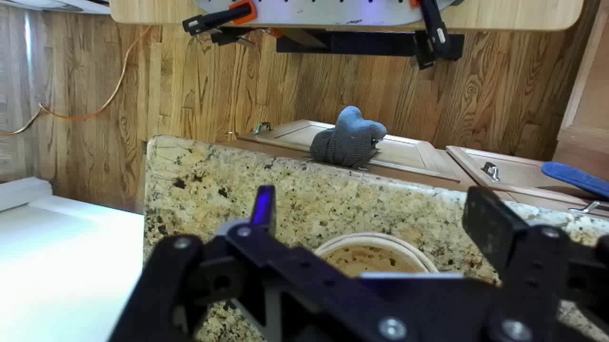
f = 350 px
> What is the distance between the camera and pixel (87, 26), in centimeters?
roughly 159.3 centimeters
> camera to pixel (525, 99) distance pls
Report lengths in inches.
roughly 50.0 inches
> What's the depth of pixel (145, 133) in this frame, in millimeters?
roughly 1655 millimeters
